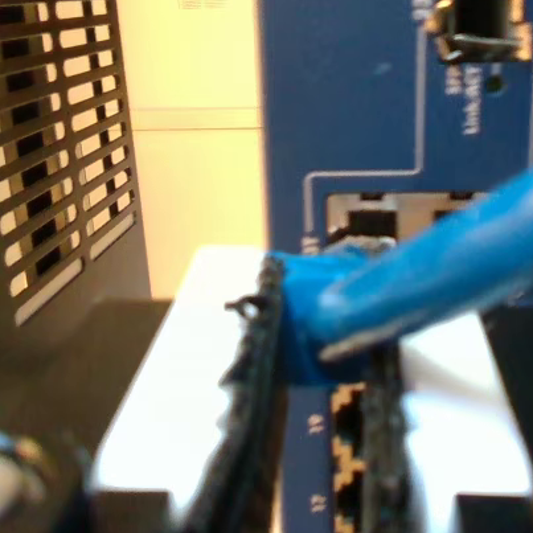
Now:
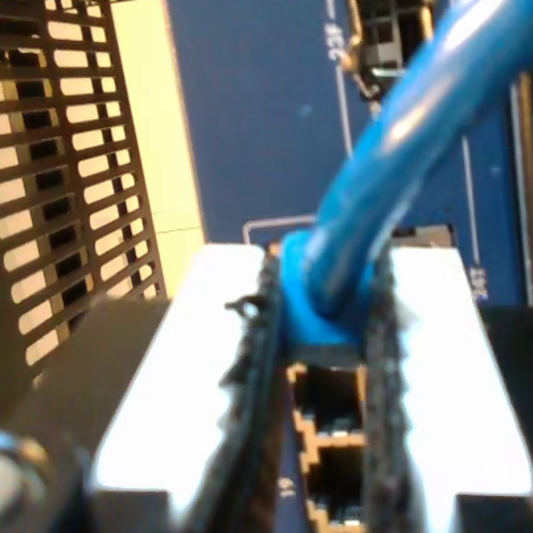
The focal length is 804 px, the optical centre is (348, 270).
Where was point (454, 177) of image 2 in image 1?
[517, 147]
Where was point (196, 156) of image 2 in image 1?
[268, 101]
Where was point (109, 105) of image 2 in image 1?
[94, 2]
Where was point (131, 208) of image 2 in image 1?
[110, 112]
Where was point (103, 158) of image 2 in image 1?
[86, 58]
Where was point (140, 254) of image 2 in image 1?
[117, 161]
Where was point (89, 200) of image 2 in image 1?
[70, 101]
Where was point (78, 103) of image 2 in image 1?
out of view
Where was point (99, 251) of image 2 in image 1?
[78, 155]
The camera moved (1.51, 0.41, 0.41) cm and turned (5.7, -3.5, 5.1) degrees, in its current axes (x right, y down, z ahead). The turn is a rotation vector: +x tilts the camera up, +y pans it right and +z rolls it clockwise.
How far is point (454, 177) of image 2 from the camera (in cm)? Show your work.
In image 1: (517, 147)
Lens distortion: small
Without the rotation = (517, 147) rotated by (-5.7, 3.5, -5.1) degrees = (559, 210)
Shift in x = 559 - 454 = 105 px
Pixels from centre = 559 - 348 = 211 px
Depth = (focal length × move right - pixels from centre × move ahead) / shift = (804 × 1.51 - 211 × 0.41) / 105 = (1214.04 - 86.51) / 105 = 1127.53 / 105 = 10.7 cm
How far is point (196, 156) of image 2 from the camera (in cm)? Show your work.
In image 1: (268, 101)
Lens distortion: small
Without the rotation = (268, 101) rotated by (-5.7, 3.5, -5.1) degrees = (307, 189)
Shift in x = 307 - 196 = 111 px
Pixels from centre = 307 - 348 = -41 px
Depth = (focal length × move right - pixels from centre × move ahead) / shift = (804 × 1.51 - (-41) × 0.41) / 111 = (1214.04 - (-16.81)) / 111 = 1230.85 / 111 = 11.1 cm
